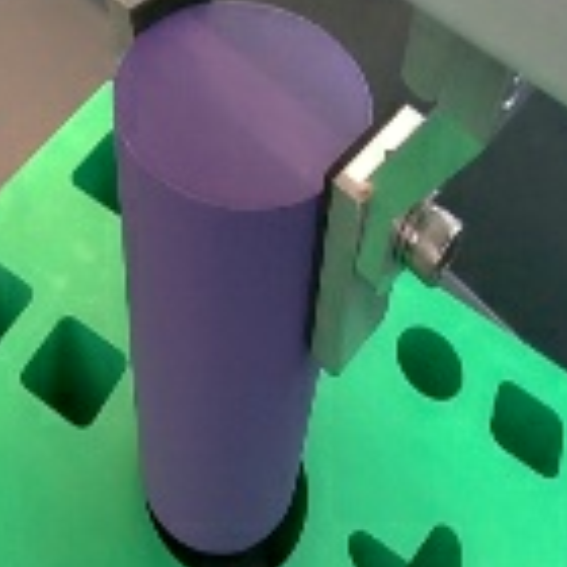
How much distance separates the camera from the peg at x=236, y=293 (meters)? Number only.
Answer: 0.116
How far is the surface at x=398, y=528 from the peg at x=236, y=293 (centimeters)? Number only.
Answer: 11.4
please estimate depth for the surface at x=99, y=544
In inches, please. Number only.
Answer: 6.8
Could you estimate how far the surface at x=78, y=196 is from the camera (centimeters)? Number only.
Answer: 24.4
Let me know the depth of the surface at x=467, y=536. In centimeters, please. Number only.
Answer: 20.8
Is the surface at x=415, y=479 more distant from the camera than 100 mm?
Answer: yep
